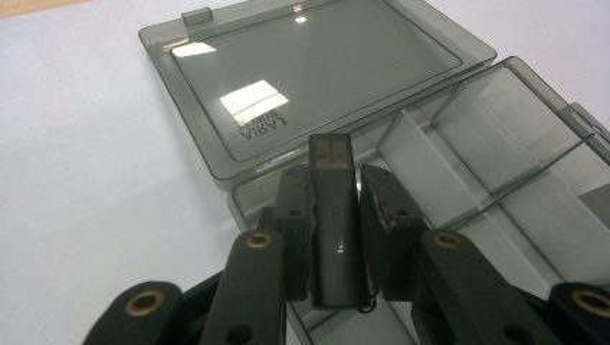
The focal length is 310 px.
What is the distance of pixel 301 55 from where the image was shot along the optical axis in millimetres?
226

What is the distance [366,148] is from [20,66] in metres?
0.220

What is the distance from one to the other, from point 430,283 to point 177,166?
15.4cm

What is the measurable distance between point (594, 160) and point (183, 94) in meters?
0.250

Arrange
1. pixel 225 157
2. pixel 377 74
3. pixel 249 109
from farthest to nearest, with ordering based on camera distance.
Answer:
pixel 377 74 → pixel 249 109 → pixel 225 157

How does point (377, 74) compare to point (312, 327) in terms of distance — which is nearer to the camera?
point (312, 327)

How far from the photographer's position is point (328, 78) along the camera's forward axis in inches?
8.68

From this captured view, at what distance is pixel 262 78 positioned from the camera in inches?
8.38

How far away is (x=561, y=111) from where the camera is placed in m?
0.185

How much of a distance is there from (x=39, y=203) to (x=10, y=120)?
0.058 meters

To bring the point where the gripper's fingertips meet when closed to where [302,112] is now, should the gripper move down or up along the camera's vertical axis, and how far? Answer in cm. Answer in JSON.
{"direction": "up", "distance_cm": 4.6}

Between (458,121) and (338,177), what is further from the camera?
(458,121)

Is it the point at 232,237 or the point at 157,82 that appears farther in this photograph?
the point at 157,82

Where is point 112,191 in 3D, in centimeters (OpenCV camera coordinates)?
(-10.3, 1.0, 16.7)

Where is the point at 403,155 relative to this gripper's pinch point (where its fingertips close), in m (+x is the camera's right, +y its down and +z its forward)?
(0.046, -0.017, 0.064)

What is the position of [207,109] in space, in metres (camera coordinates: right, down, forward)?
(-0.061, -0.039, 0.196)

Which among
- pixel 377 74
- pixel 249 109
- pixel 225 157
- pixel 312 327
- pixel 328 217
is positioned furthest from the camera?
pixel 377 74

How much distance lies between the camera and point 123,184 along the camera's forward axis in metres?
0.169

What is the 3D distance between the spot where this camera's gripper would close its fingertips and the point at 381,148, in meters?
0.090

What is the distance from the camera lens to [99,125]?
0.182 metres

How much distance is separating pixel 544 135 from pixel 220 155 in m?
0.201

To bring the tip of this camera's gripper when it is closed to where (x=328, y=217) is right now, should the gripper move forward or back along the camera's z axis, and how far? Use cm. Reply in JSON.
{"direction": "back", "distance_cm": 1.9}

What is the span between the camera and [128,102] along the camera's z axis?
192 millimetres

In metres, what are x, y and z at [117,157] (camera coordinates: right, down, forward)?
(-0.106, -0.009, 0.176)

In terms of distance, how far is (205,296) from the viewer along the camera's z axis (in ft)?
0.221

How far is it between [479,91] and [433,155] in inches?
3.75

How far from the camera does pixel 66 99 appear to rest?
187 mm
